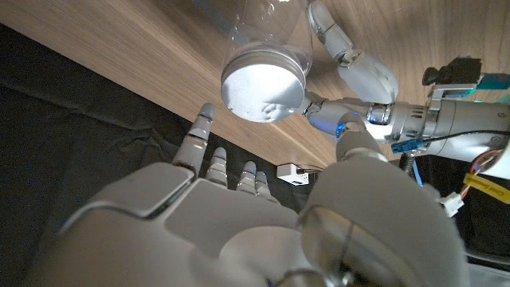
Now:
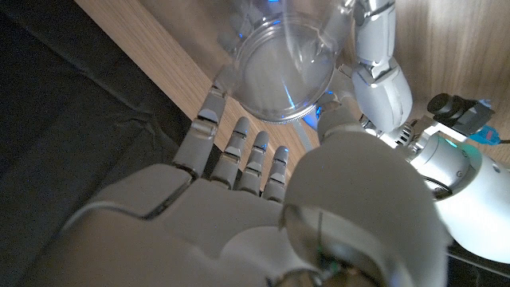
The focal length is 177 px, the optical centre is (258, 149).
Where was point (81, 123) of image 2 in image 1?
[90, 159]
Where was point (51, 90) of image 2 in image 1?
[52, 138]
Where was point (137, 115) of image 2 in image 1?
[137, 134]
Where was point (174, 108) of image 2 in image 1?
[170, 114]
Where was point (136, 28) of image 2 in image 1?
[104, 48]
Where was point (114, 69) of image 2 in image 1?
[101, 96]
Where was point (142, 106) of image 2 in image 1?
[139, 123]
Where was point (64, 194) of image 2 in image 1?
hidden
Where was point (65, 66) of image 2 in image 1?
[55, 110]
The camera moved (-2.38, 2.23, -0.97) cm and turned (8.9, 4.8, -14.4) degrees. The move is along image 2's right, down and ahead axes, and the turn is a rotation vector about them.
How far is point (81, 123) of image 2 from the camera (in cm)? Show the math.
Same point in image 1: (90, 159)
Lens distortion: small
Corrected for the turn = (90, 159) rotated by (-8.9, -4.8, 14.4) degrees = (59, 140)
Disparity in x = 59 - 81 = -22 px
Pixels from centre = 59 - 258 = -199 px
Depth = (focal length · move right - pixels from centre · move ahead) / disparity = (177 · (-2.38) - (-199) · (-0.97)) / (-22) = (-421.26 - 193.03) / (-22) = -614.29 / (-22) = 27.9 cm
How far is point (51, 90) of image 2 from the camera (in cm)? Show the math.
Same point in image 1: (52, 138)
Lens distortion: small
Corrected for the turn = (52, 138) rotated by (-8.9, -4.8, 14.4) degrees = (25, 108)
Disparity in x = 25 - 51 = -26 px
Pixels from centre = 25 - 258 = -233 px
Depth = (focal length · move right - pixels from centre · move ahead) / disparity = (177 · (-2.38) - (-233) · (-0.97)) / (-26) = (-421.26 - 226.01) / (-26) = -647.27 / (-26) = 24.9 cm
